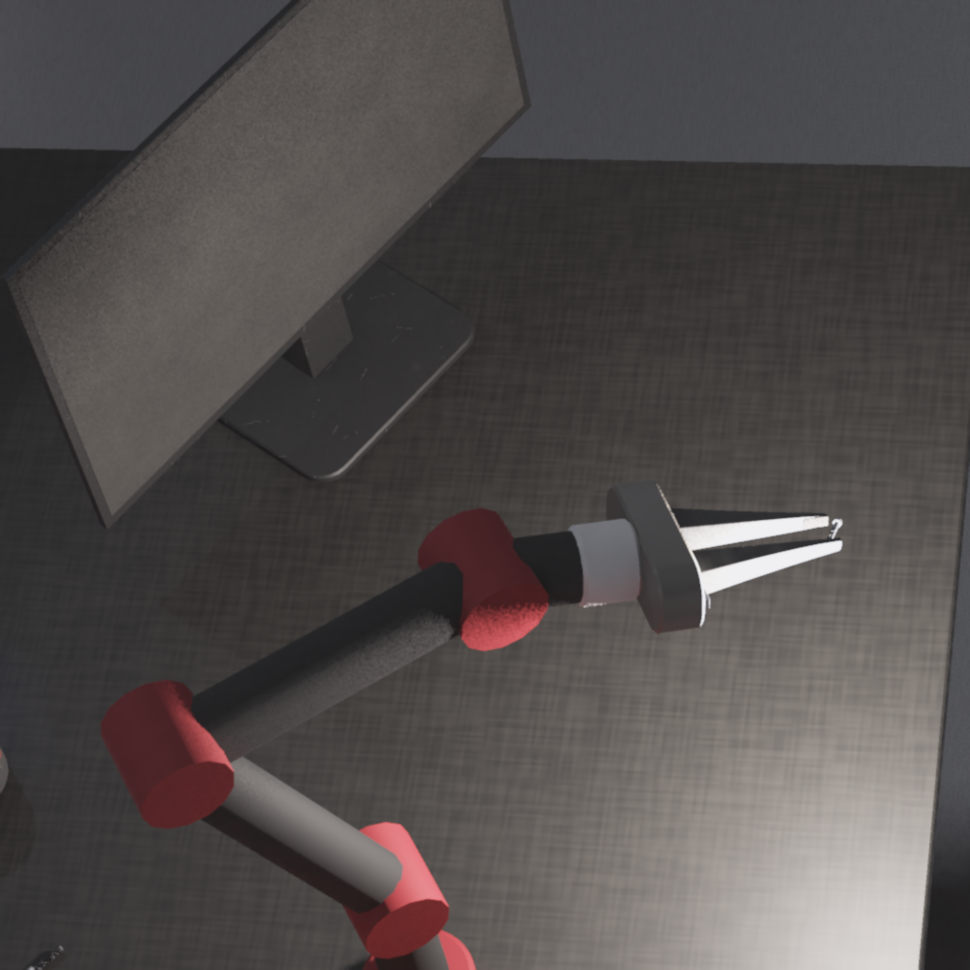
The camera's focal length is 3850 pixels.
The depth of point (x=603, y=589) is 9.3 feet.
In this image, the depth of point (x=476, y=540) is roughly 9.3 feet.
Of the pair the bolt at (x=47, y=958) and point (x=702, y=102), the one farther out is point (x=702, y=102).
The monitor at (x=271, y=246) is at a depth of 10.9 feet.
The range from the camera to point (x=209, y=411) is 11.1 feet.
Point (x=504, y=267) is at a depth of 11.7 feet.
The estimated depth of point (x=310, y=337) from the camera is 11.4 feet.
